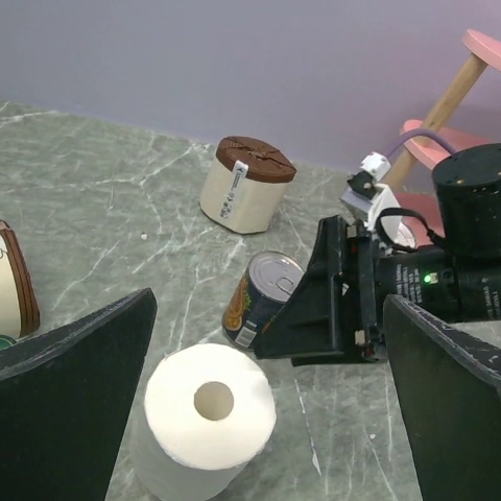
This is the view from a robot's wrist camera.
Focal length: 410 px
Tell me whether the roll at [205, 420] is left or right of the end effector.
left
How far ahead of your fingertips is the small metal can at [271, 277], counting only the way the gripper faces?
19.0 cm
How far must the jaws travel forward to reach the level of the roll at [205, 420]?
2.3 cm
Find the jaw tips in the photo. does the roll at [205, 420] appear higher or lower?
lower
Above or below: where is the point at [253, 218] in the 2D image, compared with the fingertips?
above
